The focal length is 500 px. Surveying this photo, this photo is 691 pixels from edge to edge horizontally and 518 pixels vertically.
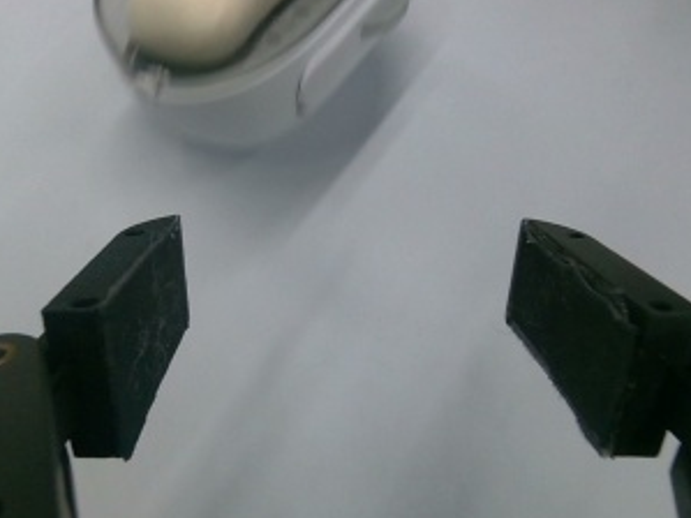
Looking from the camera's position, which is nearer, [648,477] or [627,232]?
[648,477]

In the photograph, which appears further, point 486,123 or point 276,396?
point 486,123

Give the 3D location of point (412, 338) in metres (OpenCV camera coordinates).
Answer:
(0.025, 0.030, 0.191)

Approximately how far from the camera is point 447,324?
194 mm

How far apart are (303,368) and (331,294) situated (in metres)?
0.030

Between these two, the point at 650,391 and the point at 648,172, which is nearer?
the point at 650,391

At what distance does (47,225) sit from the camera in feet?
0.615

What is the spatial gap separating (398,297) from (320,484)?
0.073 metres

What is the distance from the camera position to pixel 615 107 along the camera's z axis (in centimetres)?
24.1

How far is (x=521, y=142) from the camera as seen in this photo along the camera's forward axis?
0.745 ft

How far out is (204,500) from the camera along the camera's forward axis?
0.162 m

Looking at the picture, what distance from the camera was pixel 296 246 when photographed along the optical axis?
0.197m

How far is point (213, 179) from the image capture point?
0.666ft

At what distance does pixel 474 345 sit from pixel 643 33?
0.620 ft

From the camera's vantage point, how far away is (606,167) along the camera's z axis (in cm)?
22.8

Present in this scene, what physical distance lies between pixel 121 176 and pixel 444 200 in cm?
13.3

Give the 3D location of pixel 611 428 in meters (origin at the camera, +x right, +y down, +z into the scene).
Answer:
(0.041, 0.027, 0.080)
